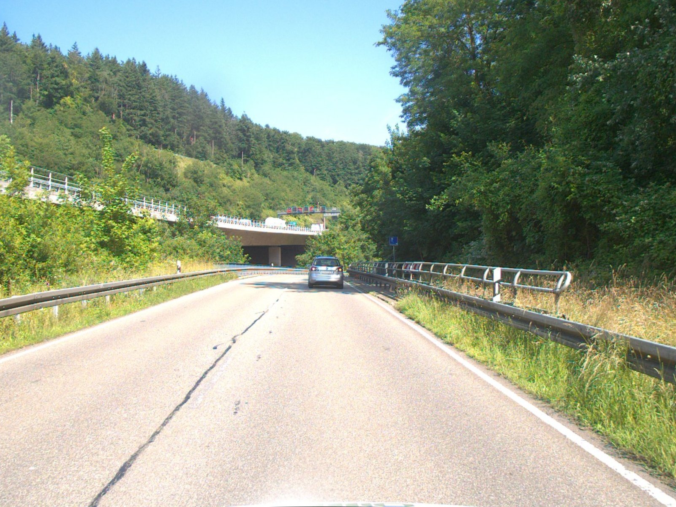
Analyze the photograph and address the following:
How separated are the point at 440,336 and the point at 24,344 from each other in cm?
750

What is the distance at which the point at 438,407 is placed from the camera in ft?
23.3

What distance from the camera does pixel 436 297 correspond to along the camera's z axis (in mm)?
16951

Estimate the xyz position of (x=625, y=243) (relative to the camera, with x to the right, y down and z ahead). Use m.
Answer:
(7.46, -0.25, 17.90)

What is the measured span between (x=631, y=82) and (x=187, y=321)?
12469mm

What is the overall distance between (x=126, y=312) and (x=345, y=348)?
8.37 metres

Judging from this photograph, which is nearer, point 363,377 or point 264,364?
point 363,377

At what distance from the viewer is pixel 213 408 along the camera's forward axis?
6.93 metres

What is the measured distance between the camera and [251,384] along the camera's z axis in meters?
8.08

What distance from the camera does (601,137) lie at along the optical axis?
21.1 meters

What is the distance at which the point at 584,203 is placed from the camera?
18.0 metres

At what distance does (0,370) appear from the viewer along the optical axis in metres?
8.93

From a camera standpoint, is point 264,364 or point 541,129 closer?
point 264,364

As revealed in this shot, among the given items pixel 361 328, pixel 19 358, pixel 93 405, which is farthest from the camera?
pixel 361 328

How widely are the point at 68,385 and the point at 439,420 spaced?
14.4 feet

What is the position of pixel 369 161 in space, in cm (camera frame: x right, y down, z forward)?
(357, -1010, 7863)

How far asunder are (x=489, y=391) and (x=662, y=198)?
1024cm

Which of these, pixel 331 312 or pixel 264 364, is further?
pixel 331 312

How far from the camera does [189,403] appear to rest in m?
6.98

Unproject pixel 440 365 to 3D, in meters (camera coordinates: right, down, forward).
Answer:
(1.50, 1.55, 9.97)

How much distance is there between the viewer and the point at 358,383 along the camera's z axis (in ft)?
27.5

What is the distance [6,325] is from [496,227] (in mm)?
15978

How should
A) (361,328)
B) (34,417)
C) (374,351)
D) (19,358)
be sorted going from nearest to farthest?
(34,417)
(19,358)
(374,351)
(361,328)
